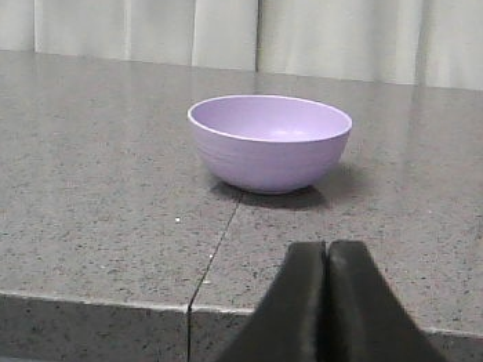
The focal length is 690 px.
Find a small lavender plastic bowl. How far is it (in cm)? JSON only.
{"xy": [264, 143], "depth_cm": 50.2}
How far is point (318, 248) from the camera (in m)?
0.113
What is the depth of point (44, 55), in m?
1.003
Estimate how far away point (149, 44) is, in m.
1.019
